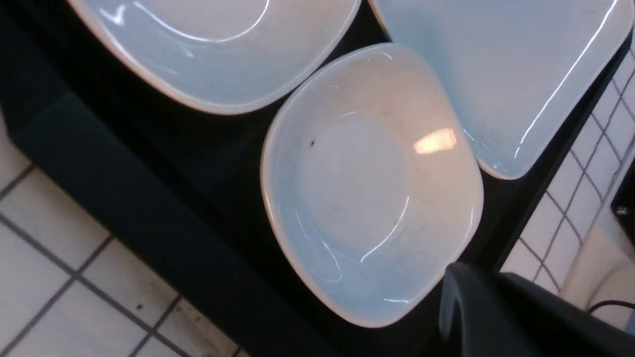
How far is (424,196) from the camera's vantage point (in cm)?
25.9

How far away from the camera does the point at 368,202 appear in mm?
246

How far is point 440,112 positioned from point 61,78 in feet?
0.589

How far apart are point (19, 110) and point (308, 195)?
0.123m

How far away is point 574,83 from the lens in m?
0.336

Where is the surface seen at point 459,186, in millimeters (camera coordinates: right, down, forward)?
(79, 1, 252)

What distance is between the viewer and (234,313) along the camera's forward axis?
0.179 meters

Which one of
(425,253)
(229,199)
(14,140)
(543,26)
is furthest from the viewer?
(543,26)

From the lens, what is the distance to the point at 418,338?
0.264m

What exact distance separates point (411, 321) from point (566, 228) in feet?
0.550

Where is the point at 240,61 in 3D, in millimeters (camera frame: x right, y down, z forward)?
(-34, -54, 196)

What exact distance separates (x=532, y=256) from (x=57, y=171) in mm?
300

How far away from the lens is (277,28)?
0.208 m

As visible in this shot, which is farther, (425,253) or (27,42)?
(425,253)

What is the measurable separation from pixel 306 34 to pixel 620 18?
0.305 metres

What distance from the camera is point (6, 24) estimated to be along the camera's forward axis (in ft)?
0.490

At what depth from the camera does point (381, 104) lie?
0.797ft

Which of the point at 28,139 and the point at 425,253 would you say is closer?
the point at 28,139

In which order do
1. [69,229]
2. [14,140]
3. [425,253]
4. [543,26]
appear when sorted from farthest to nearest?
[543,26]
[425,253]
[69,229]
[14,140]

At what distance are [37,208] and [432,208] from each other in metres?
0.192

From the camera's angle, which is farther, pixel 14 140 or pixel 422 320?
pixel 422 320

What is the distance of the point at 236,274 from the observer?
179 millimetres

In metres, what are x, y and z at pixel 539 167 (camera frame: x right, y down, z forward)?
(0.159, -0.012, 0.325)
